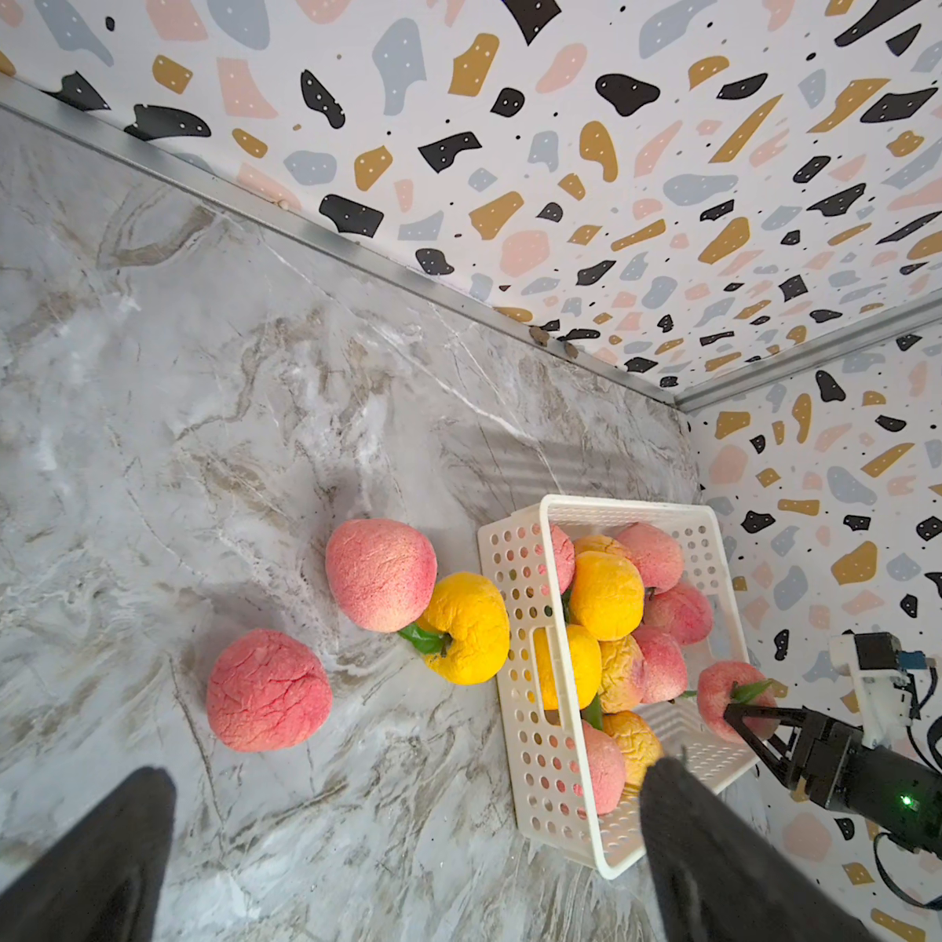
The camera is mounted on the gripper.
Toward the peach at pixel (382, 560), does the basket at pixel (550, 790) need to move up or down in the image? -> Up.
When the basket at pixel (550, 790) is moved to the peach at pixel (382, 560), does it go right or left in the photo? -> Left.
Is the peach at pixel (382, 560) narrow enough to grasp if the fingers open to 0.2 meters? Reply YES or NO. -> YES.
